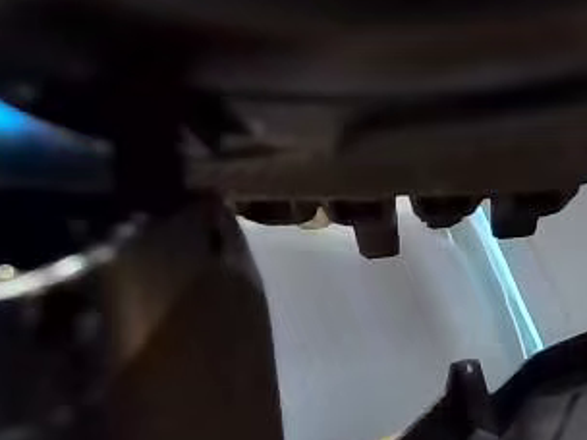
Tell me how far it is between point column 248, row 408 and point column 501, row 139. (Unit: mm)
approximately 39 mm
Tell me the distance from the camera to point column 226, row 226. (Unit: mm)
approximately 67 mm
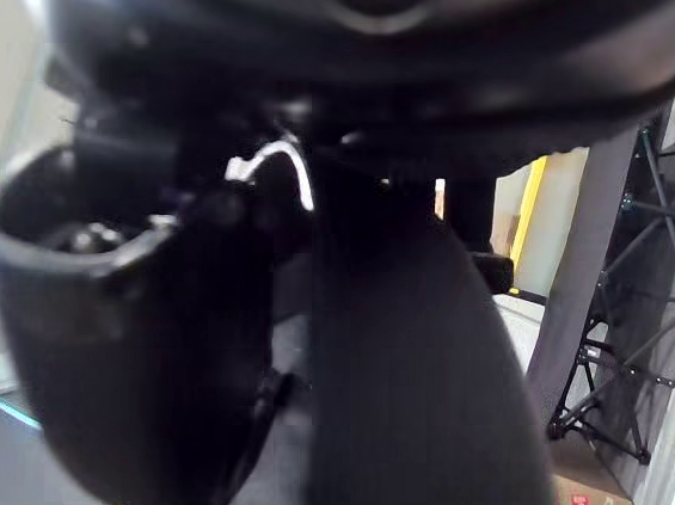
Tell me how far it is between point column 445, row 143 and point column 452, row 244. (Unit: mm)
approximately 19 mm
Tell me the distance from the camera to point column 455, row 264. (Unit: mm)
approximately 66 mm
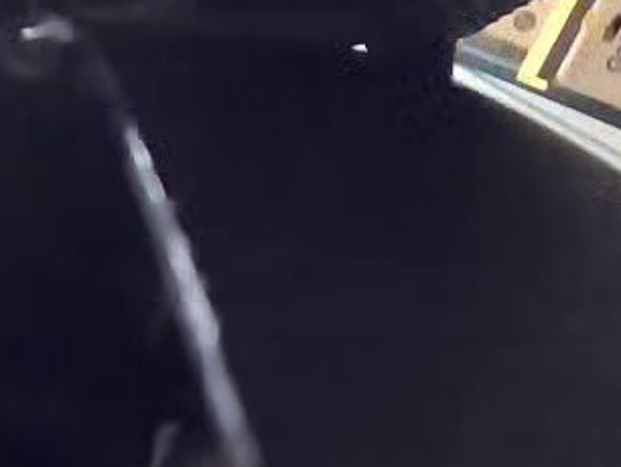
Tell me how far it is between point column 124, row 159 and point column 362, row 25. (Unit: mm)
approximately 31 mm
Tell me the distance from the camera to point column 3, row 445. (Unit: mm)
approximately 59 mm
